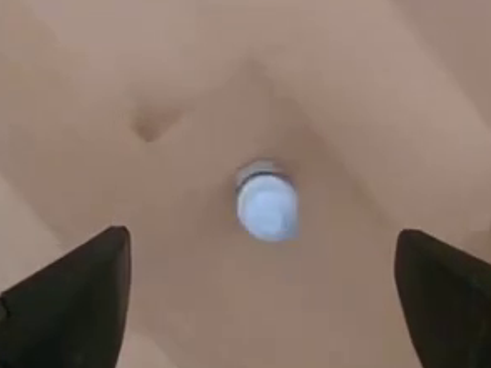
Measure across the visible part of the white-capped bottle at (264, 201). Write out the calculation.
Physical size ≈ 1.7 cm
Opposite edges: (237, 201), (298, 201)
Size in pixels = 298 − 237 = 61 px
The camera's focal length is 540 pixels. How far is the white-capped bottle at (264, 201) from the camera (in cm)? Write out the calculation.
Depth = focal length × physical size ÷ size in pixels = 540 × 1.7 ÷ 61 = 15.0 cm
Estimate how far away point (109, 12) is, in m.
0.181
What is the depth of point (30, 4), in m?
0.181
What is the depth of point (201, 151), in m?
0.188
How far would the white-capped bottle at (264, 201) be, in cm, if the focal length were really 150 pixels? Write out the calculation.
Depth = focal length × physical size ÷ size in pixels = 150 × 1.7 ÷ 61 = 4.2 cm
